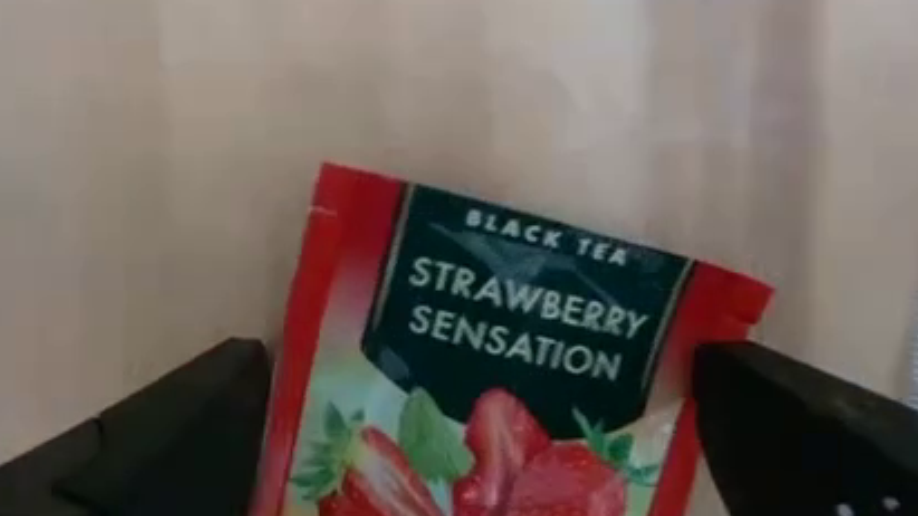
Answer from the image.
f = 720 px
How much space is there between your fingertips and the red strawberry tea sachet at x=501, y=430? 12 millimeters
